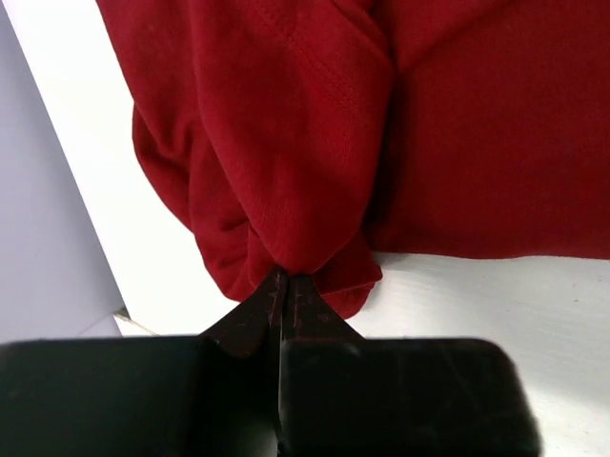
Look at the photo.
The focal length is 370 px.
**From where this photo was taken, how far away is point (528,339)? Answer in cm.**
Maybe 15.3 centimeters.

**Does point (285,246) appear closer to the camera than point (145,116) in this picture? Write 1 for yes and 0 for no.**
1

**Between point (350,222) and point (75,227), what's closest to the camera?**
The nearer one is point (350,222).

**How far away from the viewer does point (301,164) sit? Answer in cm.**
It's 15.0 centimeters away.

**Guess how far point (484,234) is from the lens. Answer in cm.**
Looks like 14.5 centimeters.

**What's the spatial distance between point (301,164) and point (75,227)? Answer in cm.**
That's roughly 42.2 centimeters.

